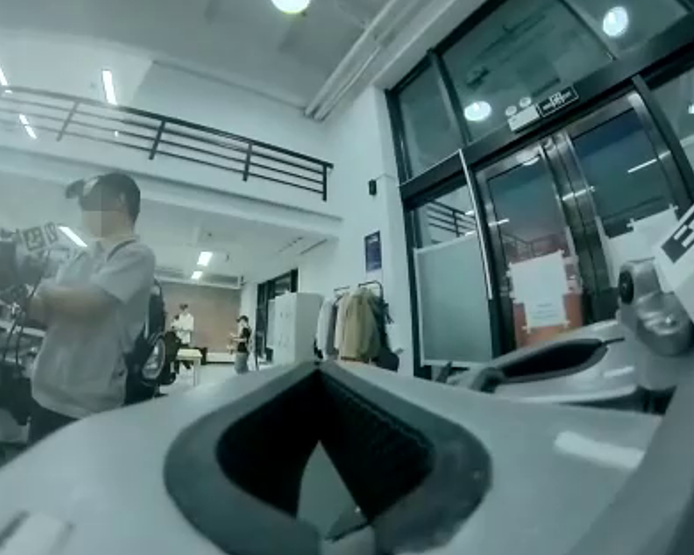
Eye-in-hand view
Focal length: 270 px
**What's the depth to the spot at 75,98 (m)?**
Looks like 1.88 metres.

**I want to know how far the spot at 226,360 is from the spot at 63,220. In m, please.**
It comes to 4.84 metres.

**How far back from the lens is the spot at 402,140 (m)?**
I'd say 3.21 metres.

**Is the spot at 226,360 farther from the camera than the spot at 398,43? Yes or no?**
yes

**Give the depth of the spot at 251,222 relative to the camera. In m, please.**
Maybe 3.14 metres.

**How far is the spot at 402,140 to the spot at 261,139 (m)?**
Straight line: 2.02 metres.

